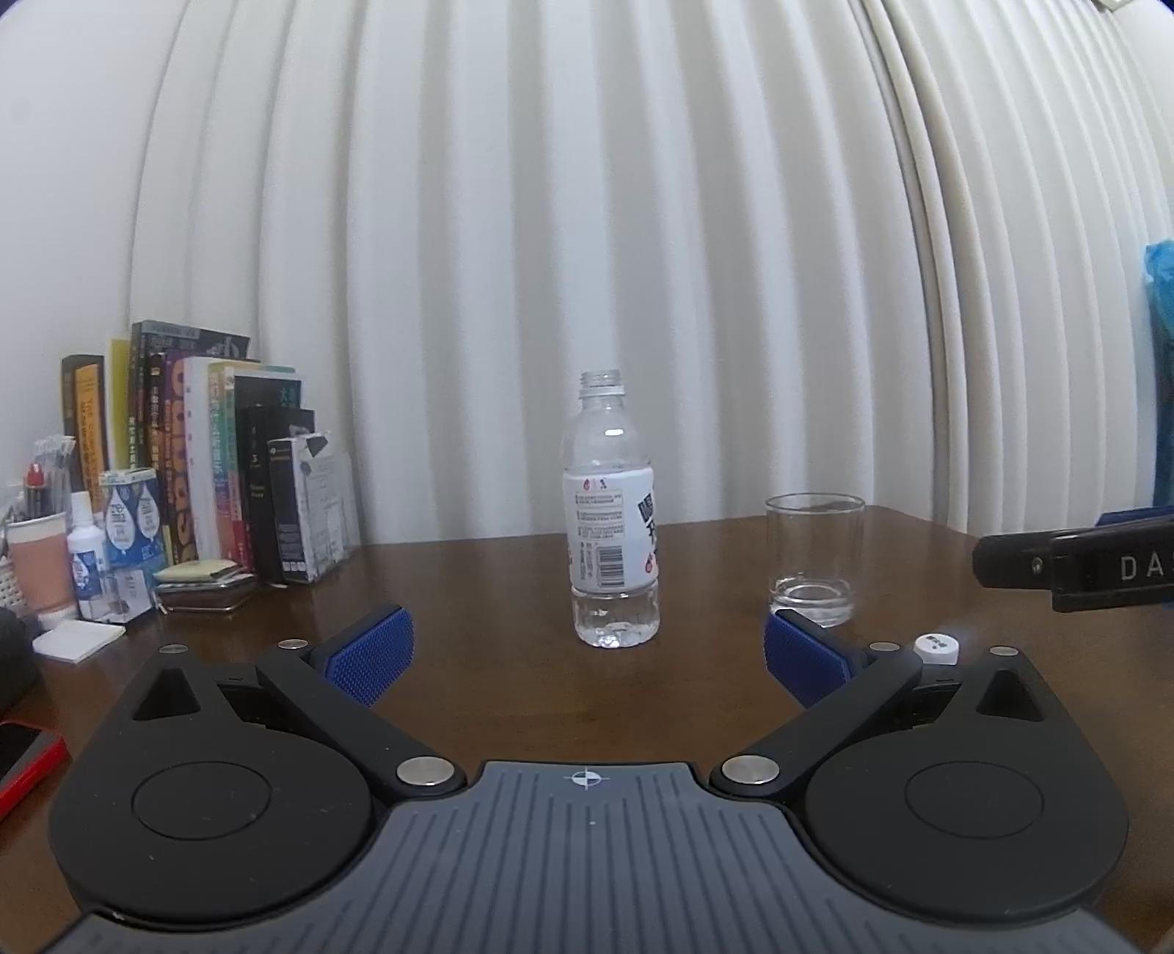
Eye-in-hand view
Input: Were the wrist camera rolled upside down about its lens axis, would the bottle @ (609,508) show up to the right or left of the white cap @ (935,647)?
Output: right
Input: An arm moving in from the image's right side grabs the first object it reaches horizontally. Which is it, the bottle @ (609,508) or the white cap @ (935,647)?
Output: the white cap
